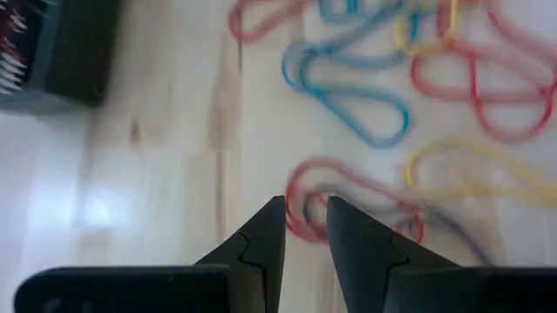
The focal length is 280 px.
**Question:** How far across, left or right, is the bin at (52, 48) from the jaws in inches? Tell me briefly.
**Answer:** Roughly 5.9 inches to the left.

**Question:** Work out how far the bin at (52, 48) is from the camera's viewpoint. I need it in inches. Tell me briefly.
**Answer:** Around 6.7 inches.

